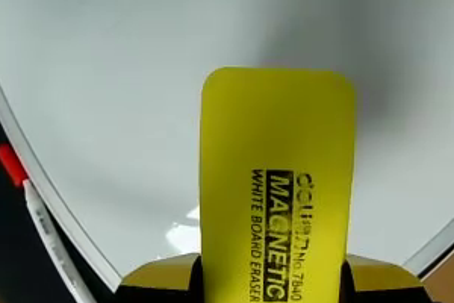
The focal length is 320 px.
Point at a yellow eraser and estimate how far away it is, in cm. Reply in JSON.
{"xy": [274, 124], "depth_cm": 9.2}
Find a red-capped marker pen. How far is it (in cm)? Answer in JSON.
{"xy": [59, 256], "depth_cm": 19.3}
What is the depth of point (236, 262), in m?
0.089
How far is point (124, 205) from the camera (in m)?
0.197
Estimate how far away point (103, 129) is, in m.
0.197
